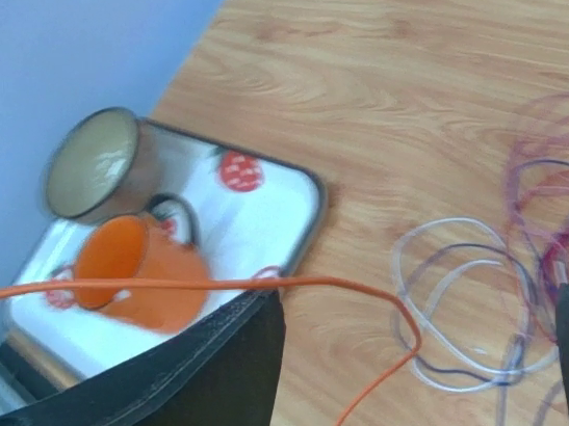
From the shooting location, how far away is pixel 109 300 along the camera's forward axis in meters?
0.585

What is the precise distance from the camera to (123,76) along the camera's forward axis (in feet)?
2.850

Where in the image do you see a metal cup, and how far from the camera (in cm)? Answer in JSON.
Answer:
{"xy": [95, 162], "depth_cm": 74.2}

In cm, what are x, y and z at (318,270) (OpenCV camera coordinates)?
(3.1, 5.0, 58.4)

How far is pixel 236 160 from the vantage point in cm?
69.8

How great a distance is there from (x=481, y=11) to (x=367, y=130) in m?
0.153

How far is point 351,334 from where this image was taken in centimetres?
53.6

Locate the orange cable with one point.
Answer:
(96,284)

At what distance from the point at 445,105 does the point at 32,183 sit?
1.657 ft

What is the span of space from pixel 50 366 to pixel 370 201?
383 mm

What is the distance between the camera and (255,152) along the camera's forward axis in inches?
27.61

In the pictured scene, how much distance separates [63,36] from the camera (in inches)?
32.11

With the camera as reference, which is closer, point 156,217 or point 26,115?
point 156,217

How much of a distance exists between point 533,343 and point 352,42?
37.7cm

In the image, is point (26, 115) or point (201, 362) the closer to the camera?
point (201, 362)

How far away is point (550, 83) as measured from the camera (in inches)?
20.62

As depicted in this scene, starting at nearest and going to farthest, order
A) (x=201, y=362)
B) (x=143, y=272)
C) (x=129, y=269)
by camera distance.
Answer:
(x=201, y=362) → (x=143, y=272) → (x=129, y=269)

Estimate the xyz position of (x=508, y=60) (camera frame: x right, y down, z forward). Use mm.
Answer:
(193, -133, 559)

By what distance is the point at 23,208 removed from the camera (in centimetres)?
84.7
